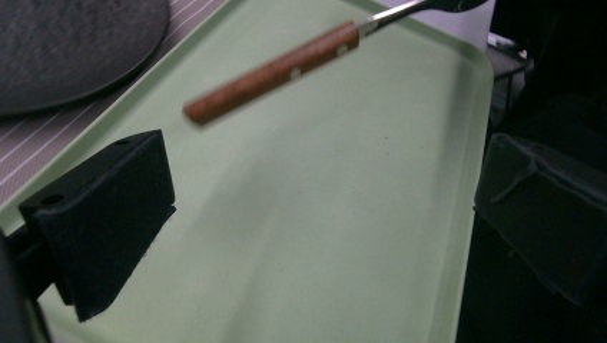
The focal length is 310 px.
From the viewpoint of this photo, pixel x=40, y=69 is 22.3 centimeters away.
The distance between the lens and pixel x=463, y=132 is 27.6 centimeters.
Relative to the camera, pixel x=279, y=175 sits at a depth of 22.5 centimeters.
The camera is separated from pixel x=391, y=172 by 24.2 centimeters.
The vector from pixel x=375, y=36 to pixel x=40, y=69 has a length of 29.3 centimeters.
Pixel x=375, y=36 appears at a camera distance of 32.3 centimeters.
